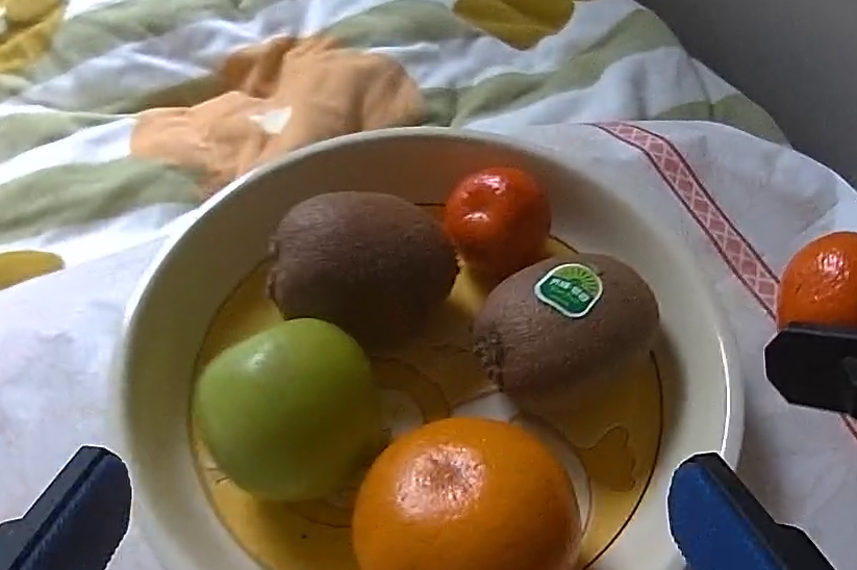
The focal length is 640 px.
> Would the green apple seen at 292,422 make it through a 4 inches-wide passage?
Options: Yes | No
Yes
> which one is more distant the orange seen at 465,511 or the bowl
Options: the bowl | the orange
the bowl
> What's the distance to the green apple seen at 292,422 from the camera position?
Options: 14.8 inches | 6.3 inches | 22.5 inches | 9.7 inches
6.3 inches
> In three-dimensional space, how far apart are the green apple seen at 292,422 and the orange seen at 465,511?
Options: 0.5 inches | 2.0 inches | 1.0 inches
2.0 inches
